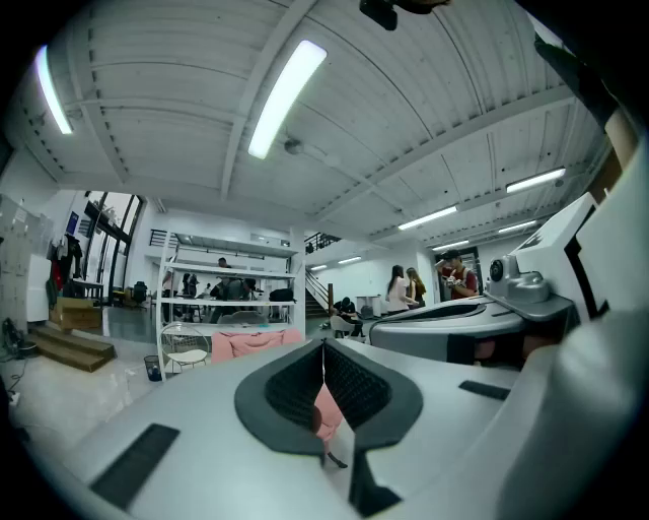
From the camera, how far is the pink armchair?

Maybe 0.93 metres.

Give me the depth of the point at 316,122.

Depth: 1.37 metres.

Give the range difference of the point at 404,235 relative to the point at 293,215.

Around 1.33 metres deeper.

